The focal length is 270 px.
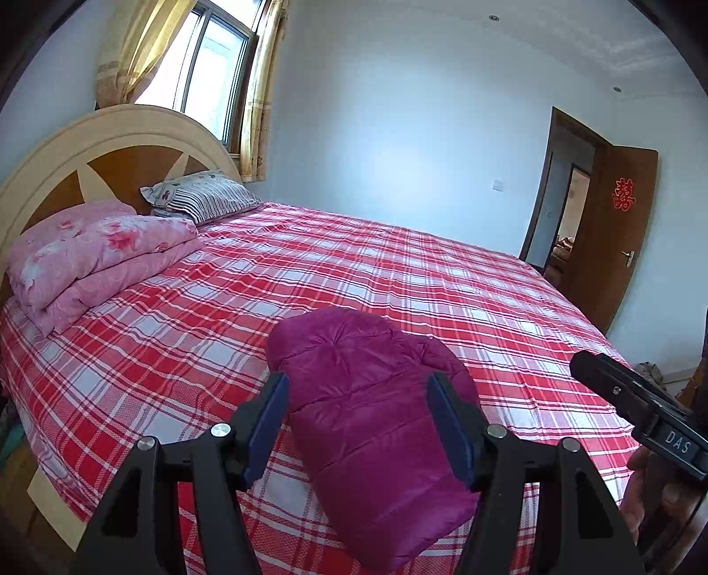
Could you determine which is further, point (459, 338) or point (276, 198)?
point (276, 198)

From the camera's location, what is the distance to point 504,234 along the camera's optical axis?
2.260 m

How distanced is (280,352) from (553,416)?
46.6 cm

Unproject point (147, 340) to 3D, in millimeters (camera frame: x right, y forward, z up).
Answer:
(-341, 350, -80)

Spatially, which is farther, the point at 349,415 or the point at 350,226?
the point at 350,226

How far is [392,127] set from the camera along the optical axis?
201.5cm

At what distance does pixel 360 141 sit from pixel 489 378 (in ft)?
7.158

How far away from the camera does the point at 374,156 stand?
2.132 m

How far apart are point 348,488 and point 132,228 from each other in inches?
27.01

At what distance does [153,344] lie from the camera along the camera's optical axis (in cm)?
34.6

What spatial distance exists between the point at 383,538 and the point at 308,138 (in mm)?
2502

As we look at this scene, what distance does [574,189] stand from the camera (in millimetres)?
3203

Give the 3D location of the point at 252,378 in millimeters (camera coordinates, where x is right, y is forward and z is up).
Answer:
(-142, 347, -124)

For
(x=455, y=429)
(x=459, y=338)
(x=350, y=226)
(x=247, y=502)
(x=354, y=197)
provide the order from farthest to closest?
1. (x=354, y=197)
2. (x=350, y=226)
3. (x=459, y=338)
4. (x=247, y=502)
5. (x=455, y=429)

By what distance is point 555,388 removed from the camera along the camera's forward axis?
419 mm

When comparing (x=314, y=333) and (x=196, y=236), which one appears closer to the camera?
(x=314, y=333)

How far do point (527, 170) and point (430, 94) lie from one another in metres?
1.105

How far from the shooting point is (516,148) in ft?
6.318

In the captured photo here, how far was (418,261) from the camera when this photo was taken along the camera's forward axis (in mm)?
968

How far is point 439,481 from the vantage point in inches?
7.33

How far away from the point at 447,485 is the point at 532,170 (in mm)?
2708

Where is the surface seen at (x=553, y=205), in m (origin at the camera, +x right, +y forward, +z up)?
(3.189, 3.415, 1.379)

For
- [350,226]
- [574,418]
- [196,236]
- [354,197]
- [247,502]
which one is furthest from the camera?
[354,197]
